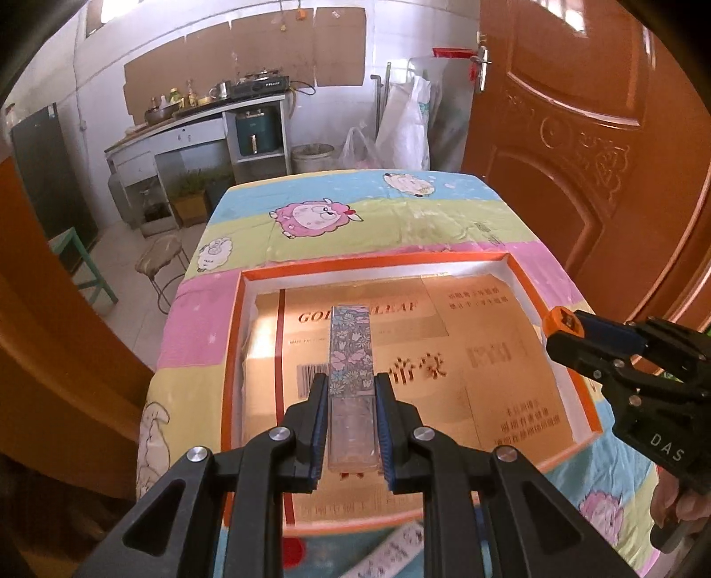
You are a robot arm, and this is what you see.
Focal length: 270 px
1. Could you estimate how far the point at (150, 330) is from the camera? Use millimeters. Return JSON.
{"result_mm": 1014}
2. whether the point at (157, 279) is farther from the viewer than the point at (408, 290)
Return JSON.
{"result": true}
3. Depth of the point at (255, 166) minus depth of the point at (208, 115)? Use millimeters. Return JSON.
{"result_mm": 379}
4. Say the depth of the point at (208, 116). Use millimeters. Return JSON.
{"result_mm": 1043}
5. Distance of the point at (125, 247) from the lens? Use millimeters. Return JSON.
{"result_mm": 1453}
